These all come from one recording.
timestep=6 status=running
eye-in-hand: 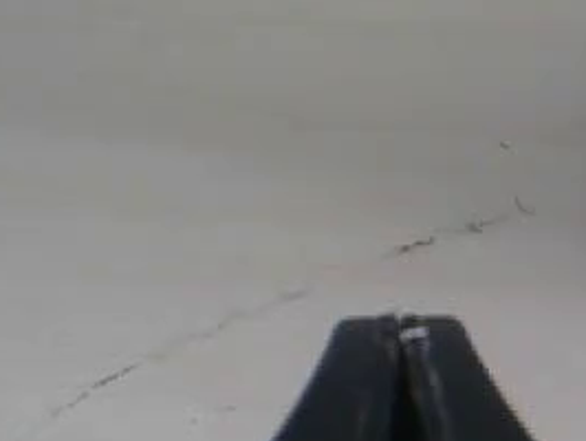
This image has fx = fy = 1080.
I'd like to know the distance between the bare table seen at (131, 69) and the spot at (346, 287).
About 15.6 cm.
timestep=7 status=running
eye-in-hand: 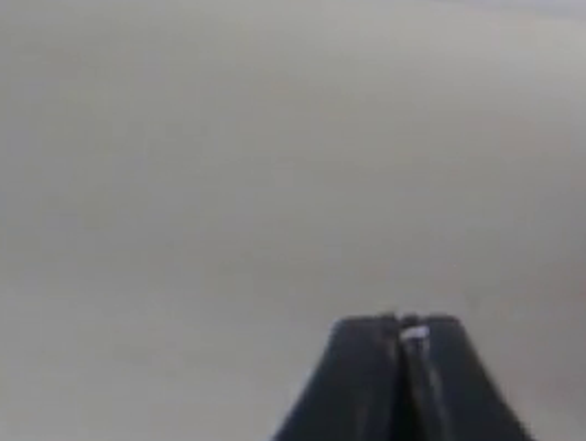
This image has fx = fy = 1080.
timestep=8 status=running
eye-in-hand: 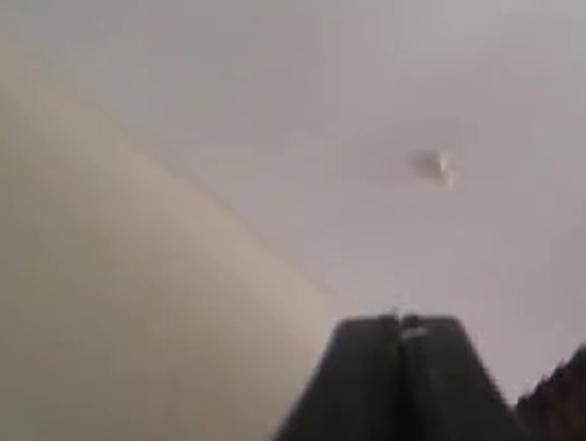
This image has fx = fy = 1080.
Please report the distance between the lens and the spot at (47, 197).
About 57.3 cm.
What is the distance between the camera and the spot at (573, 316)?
About 72.8 cm.
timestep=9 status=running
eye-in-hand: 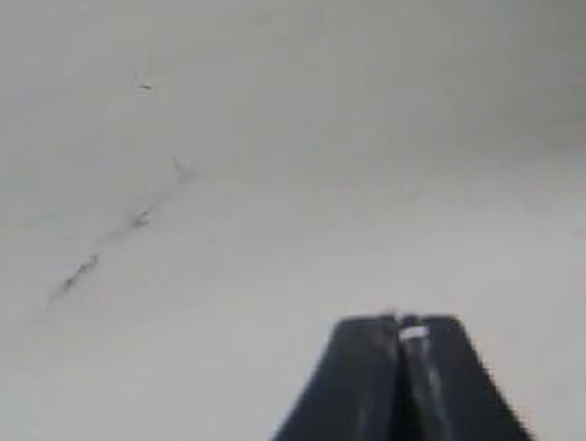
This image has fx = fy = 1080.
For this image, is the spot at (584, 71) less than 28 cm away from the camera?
No.
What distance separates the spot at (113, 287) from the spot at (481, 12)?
About 15.8 cm.
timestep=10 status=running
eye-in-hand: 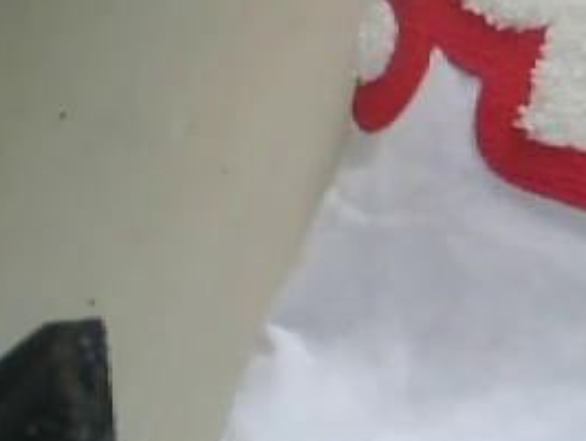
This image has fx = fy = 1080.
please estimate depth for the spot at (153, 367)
About 29.7 cm.
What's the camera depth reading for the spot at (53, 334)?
About 11.5 cm.
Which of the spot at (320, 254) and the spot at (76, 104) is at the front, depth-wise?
The spot at (320, 254).
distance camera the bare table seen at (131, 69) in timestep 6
About 46.4 cm.
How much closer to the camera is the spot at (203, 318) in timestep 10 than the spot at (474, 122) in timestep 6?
14.9 cm.
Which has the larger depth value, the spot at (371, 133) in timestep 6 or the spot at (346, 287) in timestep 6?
The spot at (371, 133) in timestep 6.
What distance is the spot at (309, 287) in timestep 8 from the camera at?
About 71.9 cm.
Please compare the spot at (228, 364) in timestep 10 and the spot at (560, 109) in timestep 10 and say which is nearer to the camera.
The spot at (560, 109) in timestep 10.
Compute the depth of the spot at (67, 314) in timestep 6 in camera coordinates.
About 35.9 cm.
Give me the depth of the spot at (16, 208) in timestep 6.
About 39.7 cm.
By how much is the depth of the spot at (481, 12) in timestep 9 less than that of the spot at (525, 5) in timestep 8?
25.6 cm.
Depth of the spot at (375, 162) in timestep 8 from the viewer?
About 69.0 cm.
